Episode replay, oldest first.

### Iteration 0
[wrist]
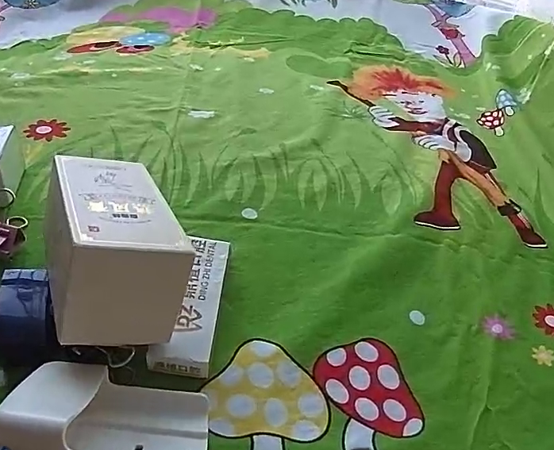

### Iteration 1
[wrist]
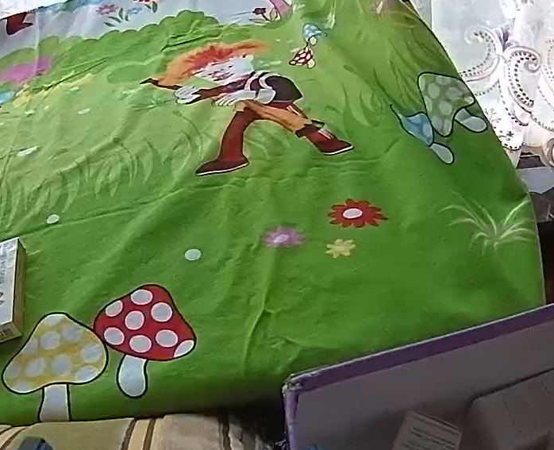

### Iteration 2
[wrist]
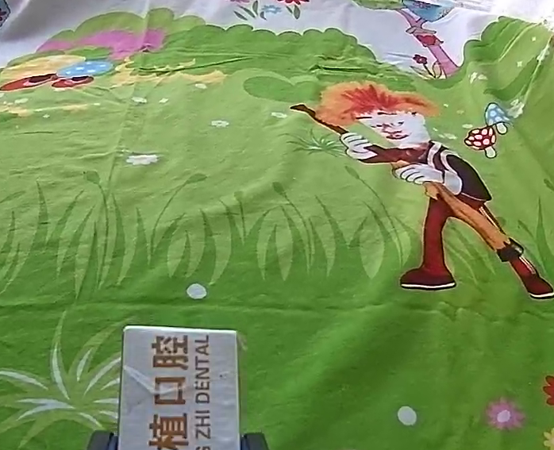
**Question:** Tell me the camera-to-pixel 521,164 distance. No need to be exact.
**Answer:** 14 inches

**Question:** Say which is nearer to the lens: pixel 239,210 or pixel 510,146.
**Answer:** Pixel 239,210

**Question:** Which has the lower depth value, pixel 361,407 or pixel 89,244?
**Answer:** Pixel 361,407

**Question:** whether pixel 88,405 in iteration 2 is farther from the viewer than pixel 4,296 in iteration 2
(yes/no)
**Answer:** No

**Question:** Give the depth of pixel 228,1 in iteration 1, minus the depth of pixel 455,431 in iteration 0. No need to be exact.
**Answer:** 15 inches

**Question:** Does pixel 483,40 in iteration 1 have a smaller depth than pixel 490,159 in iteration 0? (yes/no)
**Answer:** No

